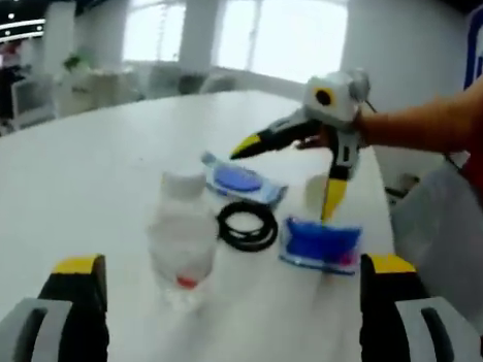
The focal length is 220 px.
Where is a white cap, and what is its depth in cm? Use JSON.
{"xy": [178, 186], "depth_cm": 14.1}
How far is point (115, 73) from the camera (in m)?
2.69
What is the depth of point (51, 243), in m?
0.23
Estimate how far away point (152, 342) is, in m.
0.16
